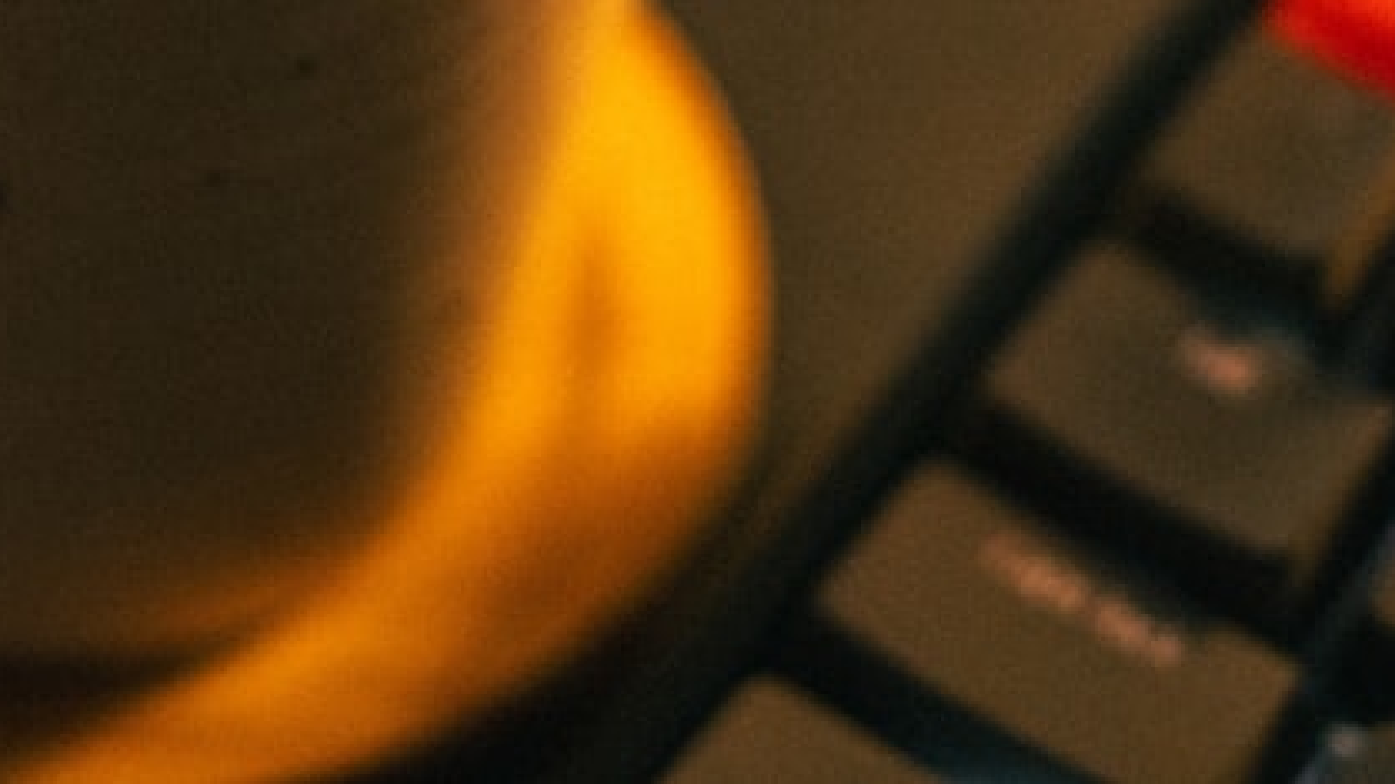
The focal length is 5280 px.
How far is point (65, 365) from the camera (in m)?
0.309
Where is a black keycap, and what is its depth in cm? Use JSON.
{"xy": [1189, 435], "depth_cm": 33.1}
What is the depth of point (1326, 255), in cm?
33.7
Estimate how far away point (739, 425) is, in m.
0.358
